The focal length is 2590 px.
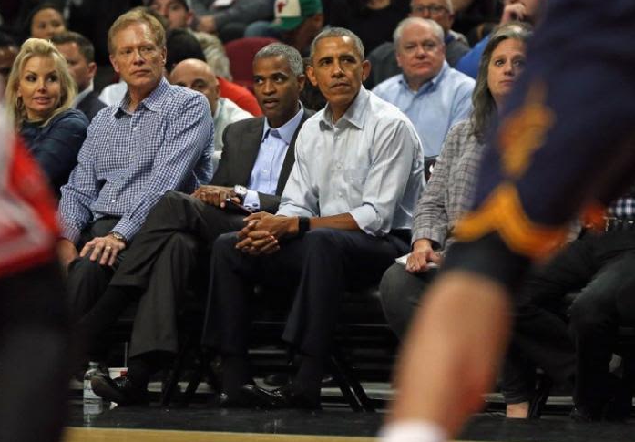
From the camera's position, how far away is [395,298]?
35.0 ft

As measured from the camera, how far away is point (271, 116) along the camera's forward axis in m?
13.1

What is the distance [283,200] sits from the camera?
12.0 m

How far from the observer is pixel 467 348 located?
331cm

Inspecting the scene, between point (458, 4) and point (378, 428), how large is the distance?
30.9 ft

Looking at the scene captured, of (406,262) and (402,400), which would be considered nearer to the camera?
(402,400)

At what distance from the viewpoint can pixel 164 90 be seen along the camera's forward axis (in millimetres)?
12977

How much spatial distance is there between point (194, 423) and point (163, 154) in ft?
9.01

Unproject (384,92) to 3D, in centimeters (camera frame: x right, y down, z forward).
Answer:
(39, -74, 1495)

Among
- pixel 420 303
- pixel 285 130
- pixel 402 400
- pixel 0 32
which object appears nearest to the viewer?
pixel 402 400

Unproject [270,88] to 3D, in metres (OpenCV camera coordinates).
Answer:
(-0.24, -0.67, 13.12)

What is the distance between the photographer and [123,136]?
12.7 m

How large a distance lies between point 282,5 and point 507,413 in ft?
27.7

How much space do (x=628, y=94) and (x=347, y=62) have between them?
8.92m

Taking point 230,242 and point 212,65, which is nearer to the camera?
point 230,242

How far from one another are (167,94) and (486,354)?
9.66 metres

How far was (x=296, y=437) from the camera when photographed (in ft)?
30.7

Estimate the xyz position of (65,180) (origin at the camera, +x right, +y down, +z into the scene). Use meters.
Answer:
(-1.30, -0.21, 13.36)

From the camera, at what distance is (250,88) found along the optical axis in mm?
17594

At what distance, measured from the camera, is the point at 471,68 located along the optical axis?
50.7ft

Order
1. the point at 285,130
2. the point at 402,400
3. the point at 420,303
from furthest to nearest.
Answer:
the point at 285,130, the point at 420,303, the point at 402,400

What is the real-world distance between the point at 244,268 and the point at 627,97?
794 cm

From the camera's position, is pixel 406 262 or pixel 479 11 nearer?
pixel 406 262
